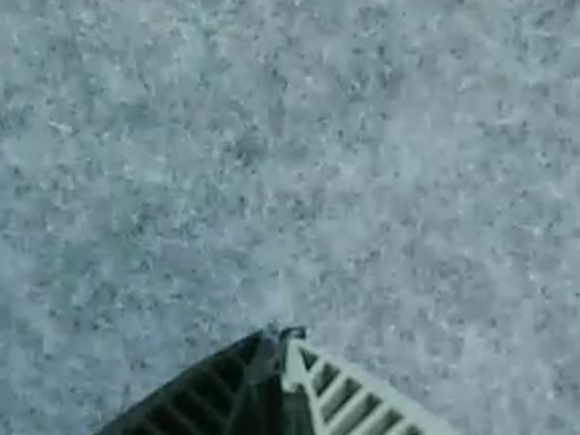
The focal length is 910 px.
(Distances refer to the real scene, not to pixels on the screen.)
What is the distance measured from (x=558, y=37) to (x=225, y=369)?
0.219 feet

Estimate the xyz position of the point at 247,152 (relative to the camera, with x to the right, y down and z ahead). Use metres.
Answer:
(-0.006, -0.010, 0.134)

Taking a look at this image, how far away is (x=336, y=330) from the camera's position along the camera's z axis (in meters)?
0.13

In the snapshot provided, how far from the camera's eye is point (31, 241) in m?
0.14

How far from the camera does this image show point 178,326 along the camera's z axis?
0.439ft

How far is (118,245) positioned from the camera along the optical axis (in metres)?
0.14

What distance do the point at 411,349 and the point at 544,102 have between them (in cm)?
4.0

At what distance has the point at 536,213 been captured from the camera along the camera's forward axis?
13.0 cm

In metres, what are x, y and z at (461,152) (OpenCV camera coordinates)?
(0.025, -0.009, 0.131)

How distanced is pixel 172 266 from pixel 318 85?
3.4 cm

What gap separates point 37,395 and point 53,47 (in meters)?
0.05

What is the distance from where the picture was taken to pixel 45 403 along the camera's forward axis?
135 millimetres

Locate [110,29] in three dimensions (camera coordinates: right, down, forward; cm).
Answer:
(-2.7, -2.8, 13.7)

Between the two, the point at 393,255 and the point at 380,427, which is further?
the point at 393,255

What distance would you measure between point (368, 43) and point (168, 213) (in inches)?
1.52

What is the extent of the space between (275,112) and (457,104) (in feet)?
0.09

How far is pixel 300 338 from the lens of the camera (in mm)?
129

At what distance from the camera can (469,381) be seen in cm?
12.9

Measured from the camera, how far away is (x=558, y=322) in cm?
12.9

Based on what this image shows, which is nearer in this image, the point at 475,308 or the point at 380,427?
the point at 380,427
